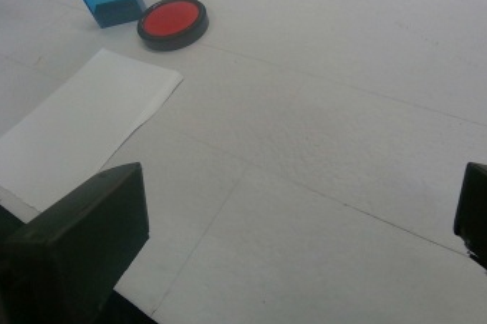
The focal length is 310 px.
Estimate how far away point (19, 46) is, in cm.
32.9
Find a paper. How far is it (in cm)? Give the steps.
Location: (56, 149)
Edge pixels: (7, 188), (152, 64)
Size in pixels = sqrt((152 - 7)**2 + (188 - 64)**2) = 191 px
Real size ~ 14.8 cm
Depth = focal length * real size / size in pixels = 310 * 14.8 / 191 = 24.0 cm
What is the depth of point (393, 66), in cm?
24.3
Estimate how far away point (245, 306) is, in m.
0.166
